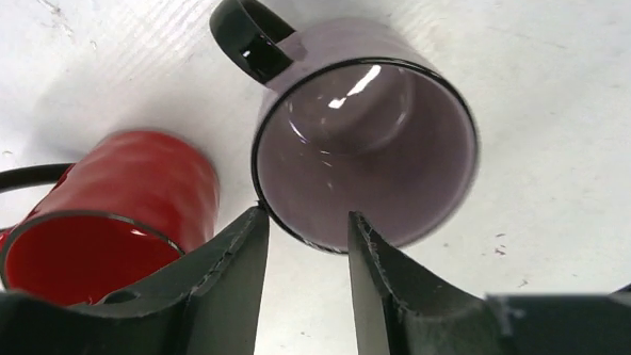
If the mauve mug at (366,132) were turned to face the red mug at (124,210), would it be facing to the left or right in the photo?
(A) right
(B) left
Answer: (B)
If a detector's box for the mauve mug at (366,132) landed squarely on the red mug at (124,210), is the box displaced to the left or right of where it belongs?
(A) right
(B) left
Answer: (B)
